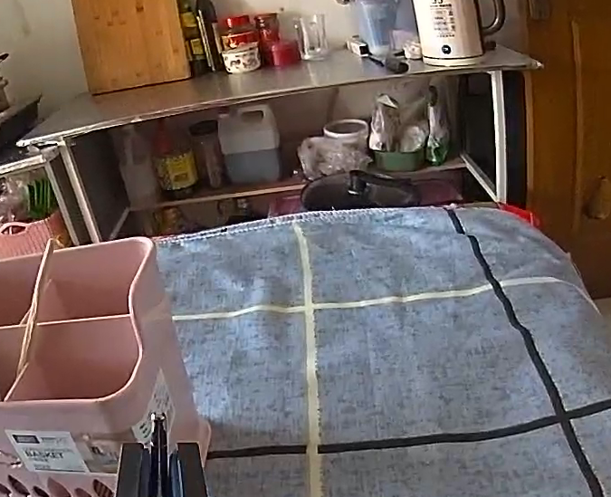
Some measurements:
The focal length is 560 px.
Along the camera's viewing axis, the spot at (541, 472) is 29 cm out.
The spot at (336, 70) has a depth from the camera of 128 cm.
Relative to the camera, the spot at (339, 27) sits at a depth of 152 cm.
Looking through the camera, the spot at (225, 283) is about 51 cm away.
